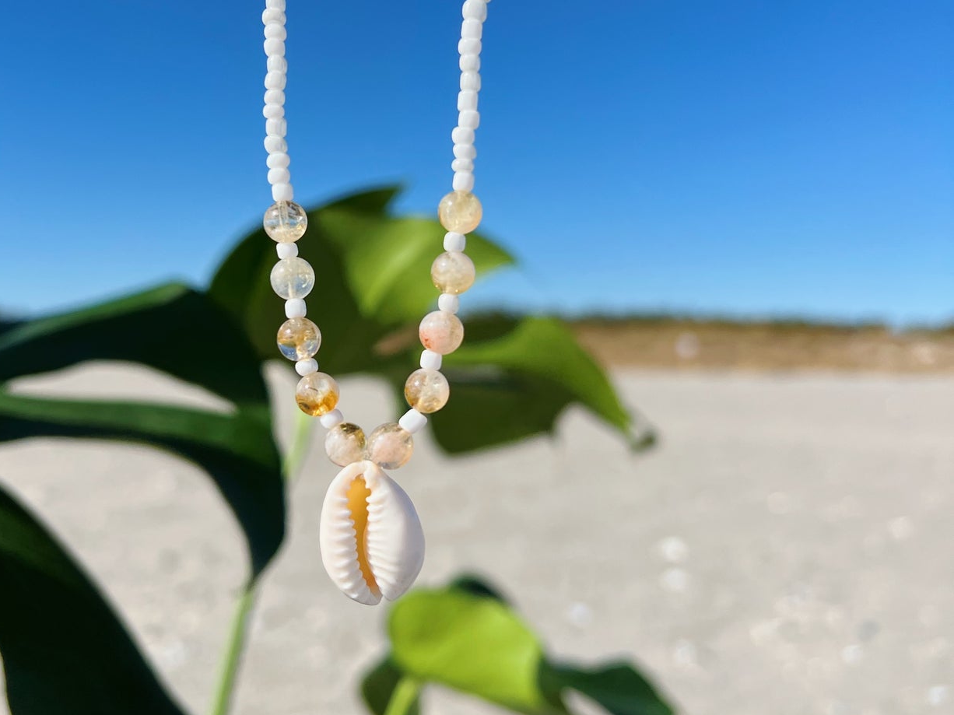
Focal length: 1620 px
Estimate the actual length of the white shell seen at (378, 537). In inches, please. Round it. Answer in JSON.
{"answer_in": 1}
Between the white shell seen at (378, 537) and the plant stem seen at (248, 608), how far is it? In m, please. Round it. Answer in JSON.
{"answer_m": 0.07}
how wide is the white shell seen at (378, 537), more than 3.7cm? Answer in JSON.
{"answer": false}
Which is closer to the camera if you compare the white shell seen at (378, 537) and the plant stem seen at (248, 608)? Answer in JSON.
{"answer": "white shell"}
